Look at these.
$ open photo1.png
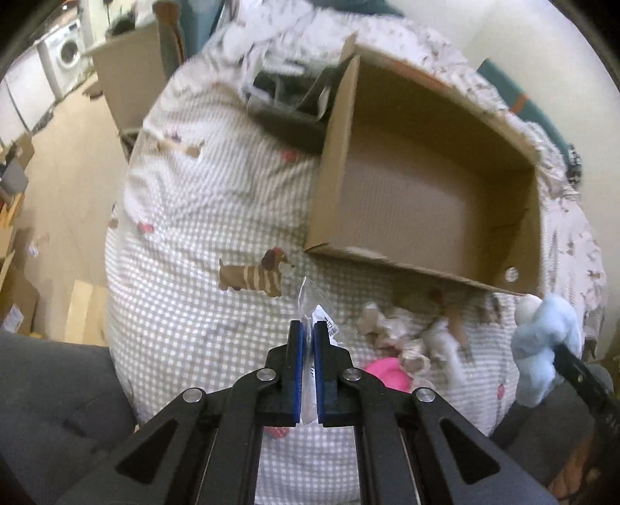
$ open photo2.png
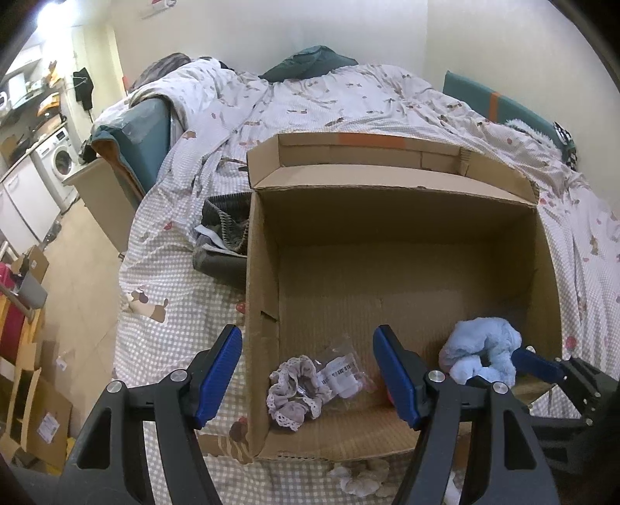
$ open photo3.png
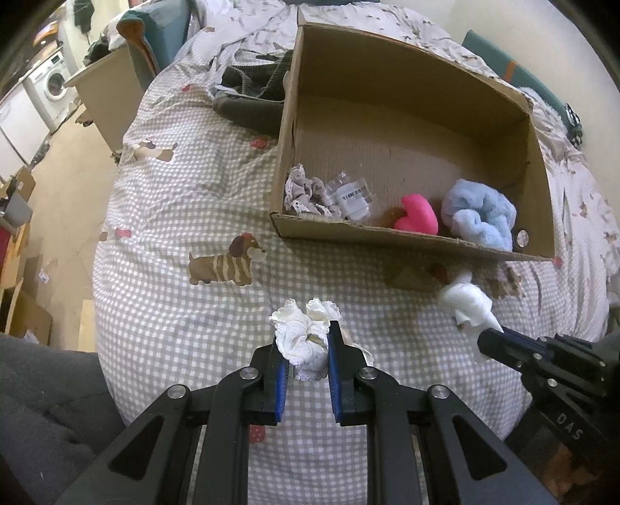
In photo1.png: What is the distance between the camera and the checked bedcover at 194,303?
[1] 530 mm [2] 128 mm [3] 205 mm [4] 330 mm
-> [3] 205 mm
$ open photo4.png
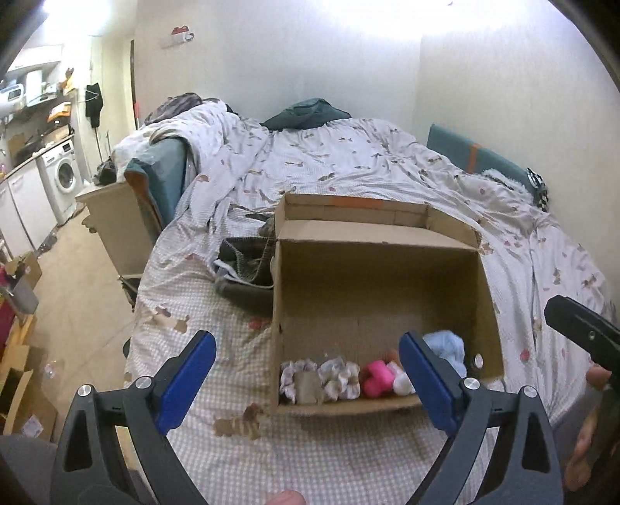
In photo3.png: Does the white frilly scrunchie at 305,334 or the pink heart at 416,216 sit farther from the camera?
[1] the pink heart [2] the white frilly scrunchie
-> [1] the pink heart
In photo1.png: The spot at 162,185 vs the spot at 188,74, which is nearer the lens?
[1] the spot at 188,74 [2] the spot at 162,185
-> [2] the spot at 162,185
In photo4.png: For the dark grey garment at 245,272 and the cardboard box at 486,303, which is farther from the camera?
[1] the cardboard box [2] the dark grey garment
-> [2] the dark grey garment
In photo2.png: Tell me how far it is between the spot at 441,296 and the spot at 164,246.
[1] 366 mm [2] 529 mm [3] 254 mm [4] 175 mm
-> [1] 366 mm
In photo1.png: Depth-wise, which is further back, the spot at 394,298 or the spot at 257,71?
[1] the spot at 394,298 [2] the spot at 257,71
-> [2] the spot at 257,71
